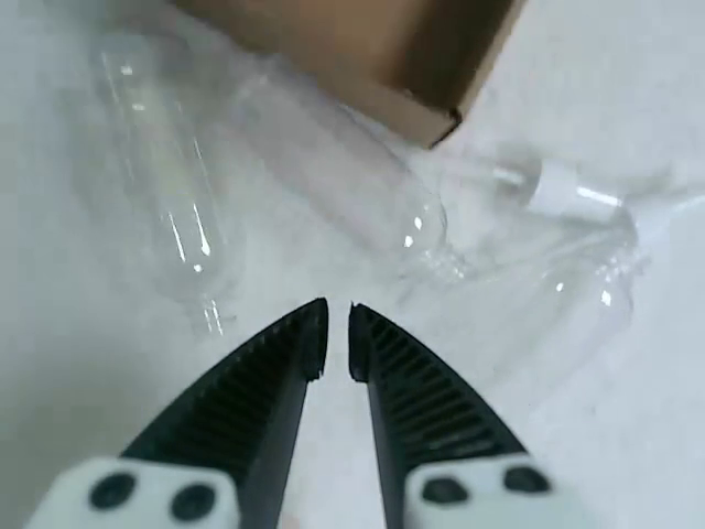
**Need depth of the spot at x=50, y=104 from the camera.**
Its depth is about 21.4 cm.

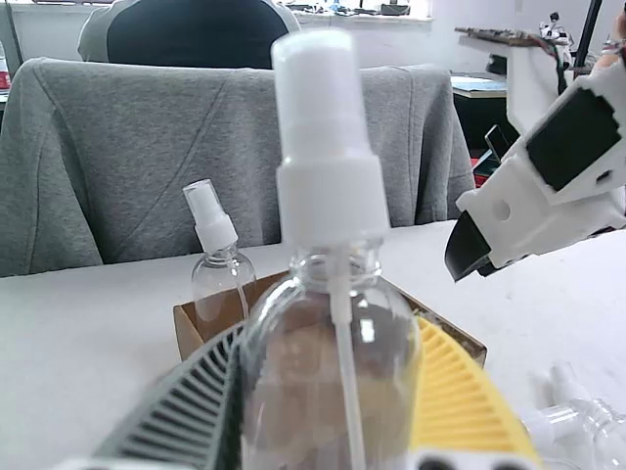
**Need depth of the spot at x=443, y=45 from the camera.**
Its depth is about 245.2 cm.

